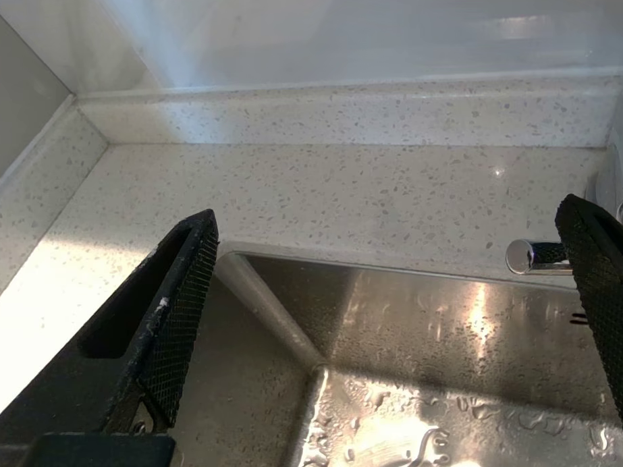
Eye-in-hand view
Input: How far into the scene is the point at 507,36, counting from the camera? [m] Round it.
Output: 0.24
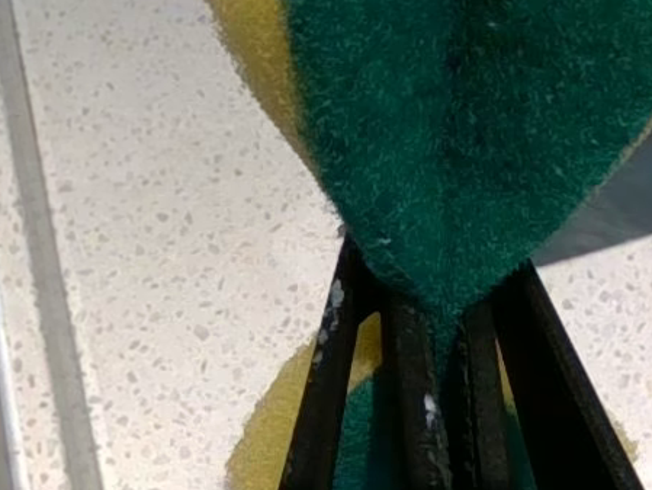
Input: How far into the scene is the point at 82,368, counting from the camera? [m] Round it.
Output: 0.33
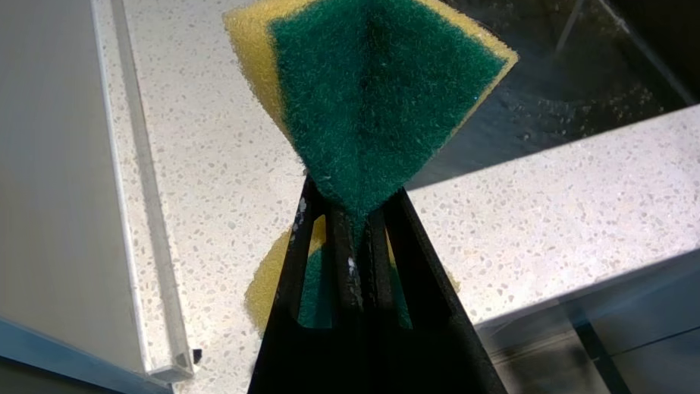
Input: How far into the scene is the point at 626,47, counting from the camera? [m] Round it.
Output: 0.68
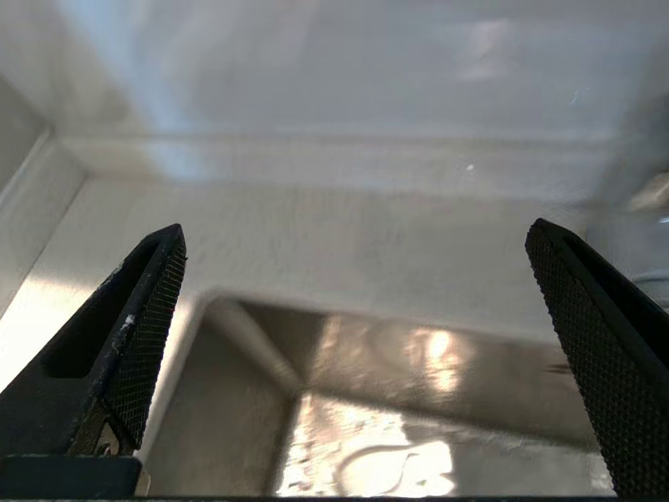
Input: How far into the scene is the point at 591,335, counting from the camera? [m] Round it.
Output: 0.09
